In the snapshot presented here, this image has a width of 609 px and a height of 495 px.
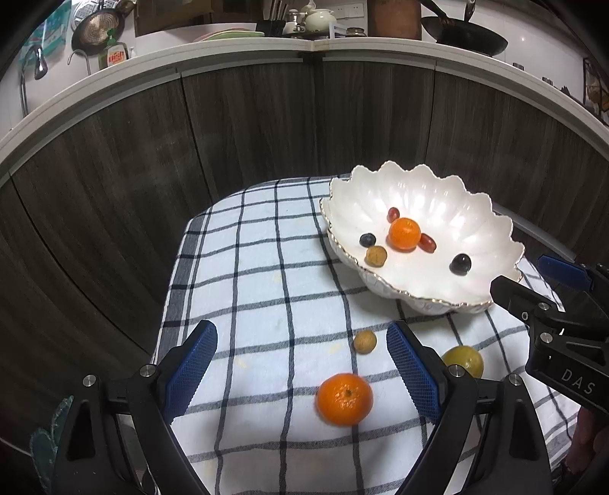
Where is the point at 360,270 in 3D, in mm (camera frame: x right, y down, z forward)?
(54, 11, 209)

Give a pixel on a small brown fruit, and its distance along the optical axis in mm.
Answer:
(364, 342), 204 mm

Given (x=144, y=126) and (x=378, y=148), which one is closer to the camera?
(x=144, y=126)

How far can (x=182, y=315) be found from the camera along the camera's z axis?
0.813ft

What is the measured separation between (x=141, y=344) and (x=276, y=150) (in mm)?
698

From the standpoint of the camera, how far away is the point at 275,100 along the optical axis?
54.7 cm

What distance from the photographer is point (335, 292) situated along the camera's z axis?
0.266 meters

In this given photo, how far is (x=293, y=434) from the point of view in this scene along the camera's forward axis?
15.9 centimetres

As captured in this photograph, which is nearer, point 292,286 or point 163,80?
point 292,286

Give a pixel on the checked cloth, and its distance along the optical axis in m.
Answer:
(259, 267), 0.300 m

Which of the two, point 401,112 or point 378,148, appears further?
point 378,148

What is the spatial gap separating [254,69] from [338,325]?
610mm

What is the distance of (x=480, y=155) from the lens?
1.423ft

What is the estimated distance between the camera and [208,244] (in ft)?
1.108

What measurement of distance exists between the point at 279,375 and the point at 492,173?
668mm

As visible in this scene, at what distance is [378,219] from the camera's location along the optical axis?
349 millimetres

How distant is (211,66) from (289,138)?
1.147 ft

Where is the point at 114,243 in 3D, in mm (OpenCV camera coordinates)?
(-398, -34, 380)

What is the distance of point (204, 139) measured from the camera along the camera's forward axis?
454 millimetres
